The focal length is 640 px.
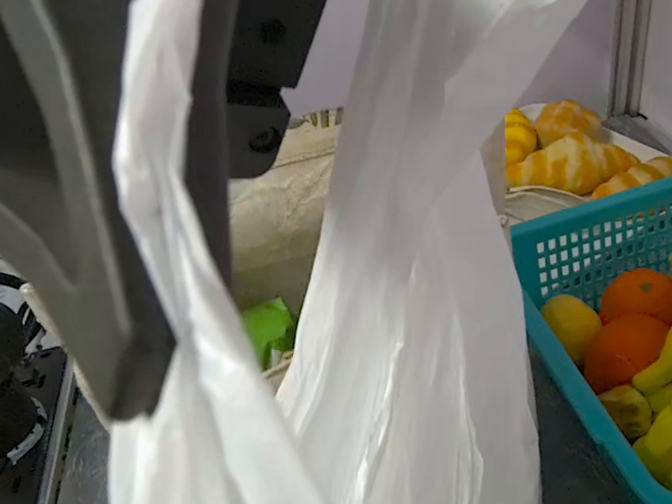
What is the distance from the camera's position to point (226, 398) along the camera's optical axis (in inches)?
2.62

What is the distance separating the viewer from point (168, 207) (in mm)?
69

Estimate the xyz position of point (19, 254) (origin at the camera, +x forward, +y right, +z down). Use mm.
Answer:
(95, -46, 0)

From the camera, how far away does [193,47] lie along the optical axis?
0.076 meters

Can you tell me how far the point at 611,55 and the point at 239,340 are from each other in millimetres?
899

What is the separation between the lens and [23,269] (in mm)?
95

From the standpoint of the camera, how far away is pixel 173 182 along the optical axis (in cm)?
7.0

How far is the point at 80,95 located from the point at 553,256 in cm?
52.7

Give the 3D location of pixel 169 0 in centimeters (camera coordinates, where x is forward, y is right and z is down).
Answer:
(7.4, -1.9, -2.8)

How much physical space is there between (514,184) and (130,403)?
0.707 m

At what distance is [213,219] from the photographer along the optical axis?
0.245 ft

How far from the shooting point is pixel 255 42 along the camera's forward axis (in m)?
0.143

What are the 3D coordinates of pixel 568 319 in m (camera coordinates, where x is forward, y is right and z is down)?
(0.519, 0.194, 0.051)

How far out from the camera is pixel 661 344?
1.523 feet

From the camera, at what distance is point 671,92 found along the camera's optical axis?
2.552 ft
